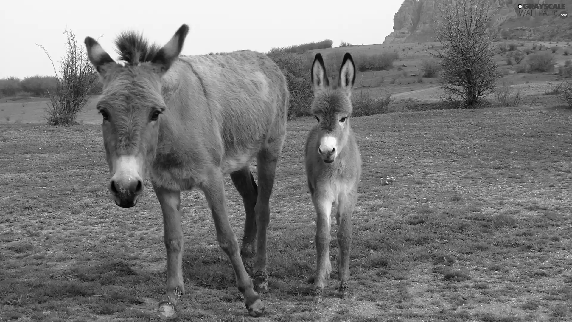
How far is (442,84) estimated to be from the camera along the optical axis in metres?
23.5

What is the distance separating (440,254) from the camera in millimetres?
6047

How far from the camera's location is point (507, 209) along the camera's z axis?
8070mm

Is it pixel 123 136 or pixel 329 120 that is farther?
pixel 329 120

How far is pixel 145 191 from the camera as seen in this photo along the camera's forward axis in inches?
394

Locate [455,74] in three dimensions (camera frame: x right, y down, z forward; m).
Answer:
(8.26, -4.20, 22.05)

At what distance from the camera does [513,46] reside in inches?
1714

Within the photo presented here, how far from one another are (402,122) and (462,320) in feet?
47.4

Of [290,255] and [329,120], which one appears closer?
[329,120]

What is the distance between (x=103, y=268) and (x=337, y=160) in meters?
3.28

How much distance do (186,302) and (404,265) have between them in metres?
2.74

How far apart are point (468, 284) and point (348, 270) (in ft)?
4.54

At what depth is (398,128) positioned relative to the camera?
16828 millimetres

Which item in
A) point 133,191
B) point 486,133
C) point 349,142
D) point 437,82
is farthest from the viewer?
point 437,82

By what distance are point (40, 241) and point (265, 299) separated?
13.5 ft

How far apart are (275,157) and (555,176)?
755cm

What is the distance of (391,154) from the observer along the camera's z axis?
43.2 feet

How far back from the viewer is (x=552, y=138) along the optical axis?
14.0 m

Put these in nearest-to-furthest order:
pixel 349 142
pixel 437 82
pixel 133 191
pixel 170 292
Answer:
pixel 133 191, pixel 170 292, pixel 349 142, pixel 437 82

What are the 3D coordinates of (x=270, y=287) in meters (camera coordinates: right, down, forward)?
(-0.18, 1.48, 5.32)

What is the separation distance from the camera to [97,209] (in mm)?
8828

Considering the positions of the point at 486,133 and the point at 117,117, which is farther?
the point at 486,133

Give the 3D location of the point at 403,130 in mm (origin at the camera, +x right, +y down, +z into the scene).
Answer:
(4270, -1112, 16531)
